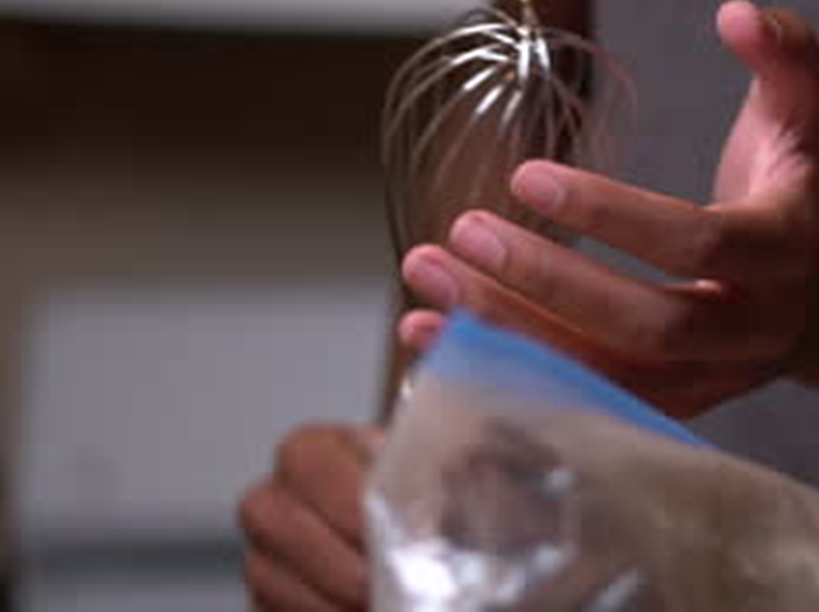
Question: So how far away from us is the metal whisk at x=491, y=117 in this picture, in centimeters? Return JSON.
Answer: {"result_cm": 90.3}

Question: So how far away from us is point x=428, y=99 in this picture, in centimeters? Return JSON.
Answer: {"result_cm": 93.0}

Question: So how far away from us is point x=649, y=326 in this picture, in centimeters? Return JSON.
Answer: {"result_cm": 72.3}

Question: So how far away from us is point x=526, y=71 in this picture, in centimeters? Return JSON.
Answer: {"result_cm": 88.5}

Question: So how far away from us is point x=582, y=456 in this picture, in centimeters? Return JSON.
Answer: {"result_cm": 63.3}

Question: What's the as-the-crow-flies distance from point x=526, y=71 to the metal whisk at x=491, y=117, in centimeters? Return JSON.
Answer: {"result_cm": 2.6}

